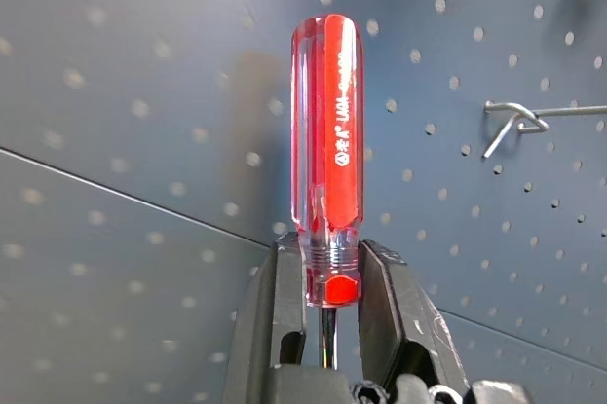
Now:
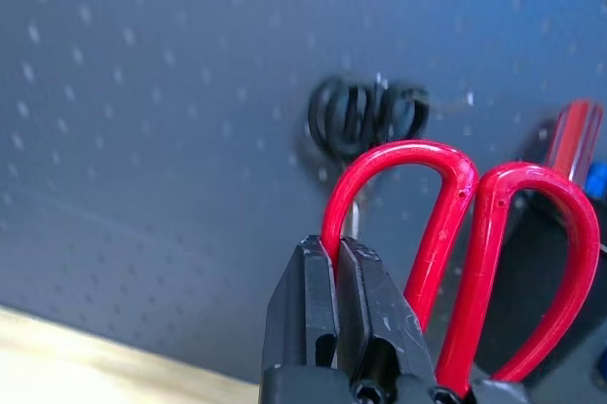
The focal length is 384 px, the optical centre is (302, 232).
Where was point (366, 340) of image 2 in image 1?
on the gripper
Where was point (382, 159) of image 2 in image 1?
moved
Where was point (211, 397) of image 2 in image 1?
out of view
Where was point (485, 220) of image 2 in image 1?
moved
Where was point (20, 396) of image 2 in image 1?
out of view
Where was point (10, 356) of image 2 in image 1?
out of view
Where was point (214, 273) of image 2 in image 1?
out of view
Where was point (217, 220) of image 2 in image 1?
out of view
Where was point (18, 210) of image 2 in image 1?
out of view
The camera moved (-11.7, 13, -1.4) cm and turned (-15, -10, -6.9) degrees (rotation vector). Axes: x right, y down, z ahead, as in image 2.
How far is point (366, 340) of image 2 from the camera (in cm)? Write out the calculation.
In image 1: it moves with the camera, so can't triangulate
Depth by eye ~ 7.8 cm
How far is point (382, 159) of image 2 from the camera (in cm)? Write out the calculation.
In image 1: it moved, so can't triangulate
Depth by eye ~ 11.0 cm
